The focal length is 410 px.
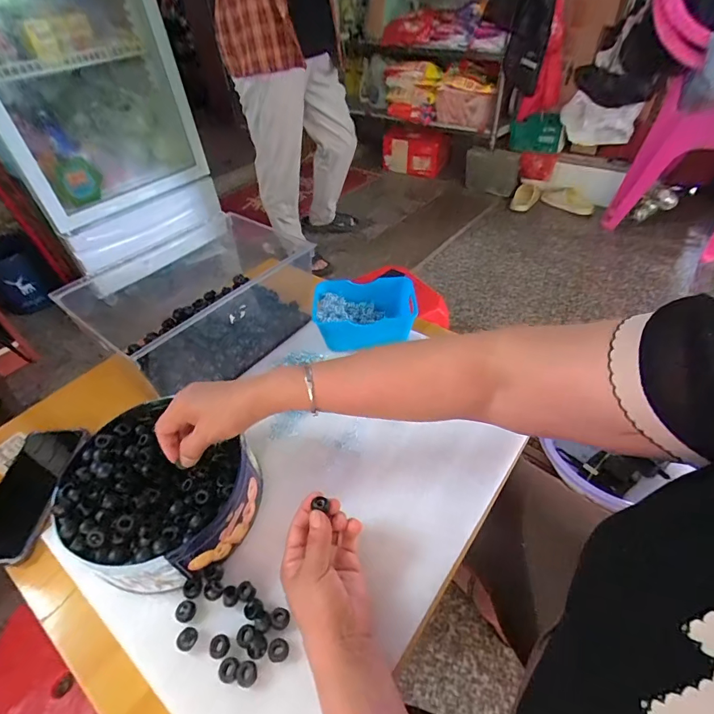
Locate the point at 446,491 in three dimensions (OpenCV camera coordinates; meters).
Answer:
(0.103, 0.154, 0.471)

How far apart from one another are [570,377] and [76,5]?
169.5cm

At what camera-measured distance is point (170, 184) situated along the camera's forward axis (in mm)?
1502

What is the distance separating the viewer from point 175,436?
41.9 centimetres

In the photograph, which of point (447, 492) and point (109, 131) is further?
point (109, 131)

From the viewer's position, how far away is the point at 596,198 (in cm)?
196.7

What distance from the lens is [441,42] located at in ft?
5.073

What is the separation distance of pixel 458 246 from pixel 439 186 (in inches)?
16.65

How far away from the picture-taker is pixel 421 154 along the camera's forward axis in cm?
214.3

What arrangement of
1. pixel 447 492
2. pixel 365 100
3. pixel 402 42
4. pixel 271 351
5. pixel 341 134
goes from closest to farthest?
1. pixel 447 492
2. pixel 271 351
3. pixel 341 134
4. pixel 402 42
5. pixel 365 100

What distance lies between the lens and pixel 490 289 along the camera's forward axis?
1.562 m

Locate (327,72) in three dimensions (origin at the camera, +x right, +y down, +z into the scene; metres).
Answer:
(-0.085, -0.814, 1.181)

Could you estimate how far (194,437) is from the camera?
390 mm

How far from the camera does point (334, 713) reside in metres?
0.307

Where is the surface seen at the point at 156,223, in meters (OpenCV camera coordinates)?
(-0.738, -0.493, 1.520)

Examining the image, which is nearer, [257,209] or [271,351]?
[271,351]

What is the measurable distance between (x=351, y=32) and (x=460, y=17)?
2.423ft

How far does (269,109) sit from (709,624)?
1.381 m

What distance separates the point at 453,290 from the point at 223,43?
1.035m

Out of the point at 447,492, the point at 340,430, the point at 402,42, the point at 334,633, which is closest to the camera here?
the point at 334,633

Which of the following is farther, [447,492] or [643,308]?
[643,308]

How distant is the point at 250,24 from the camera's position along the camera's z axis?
1.036 meters

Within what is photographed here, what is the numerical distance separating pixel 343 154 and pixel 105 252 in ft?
3.013
